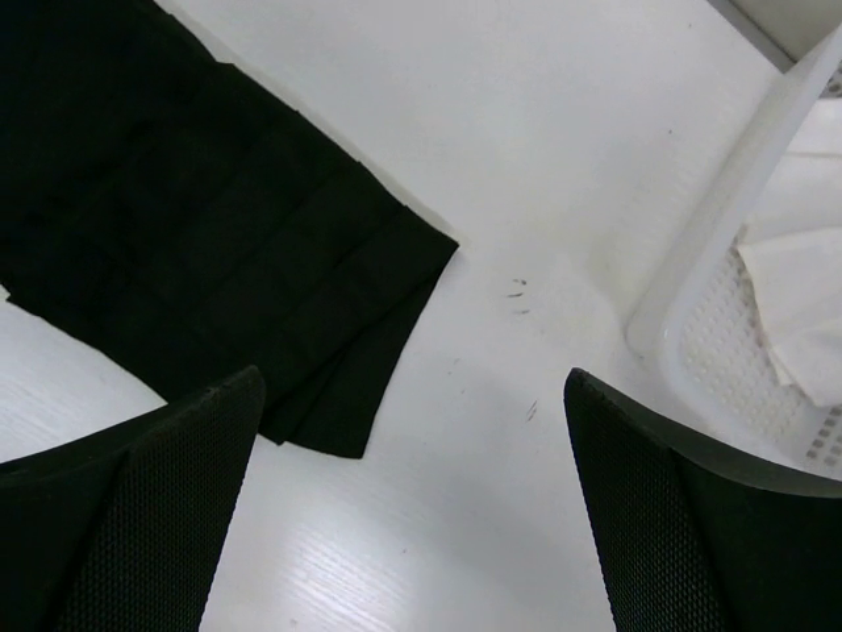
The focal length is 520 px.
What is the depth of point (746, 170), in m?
0.333
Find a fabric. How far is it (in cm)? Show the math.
Location: (188, 227)
Edge pixels: (110, 357), (274, 99)
Size in pixels = √((274 − 110)² + (357 − 99)²) = 306 px
Actual size ≈ 19.2 cm
Depth = focal length × actual size ÷ size in pixels = 520 × 19.2 ÷ 306 = 32.6 cm
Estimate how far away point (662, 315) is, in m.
0.316
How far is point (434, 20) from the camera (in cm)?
37.3
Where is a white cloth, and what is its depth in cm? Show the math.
Location: (791, 240)
Edge pixels: (790, 154), (790, 383)
Size in pixels = 383 − 154 = 229 px
Actual size ≈ 18.8 cm
Depth = focal length × actual size ÷ size in pixels = 520 × 18.8 ÷ 229 = 42.7 cm
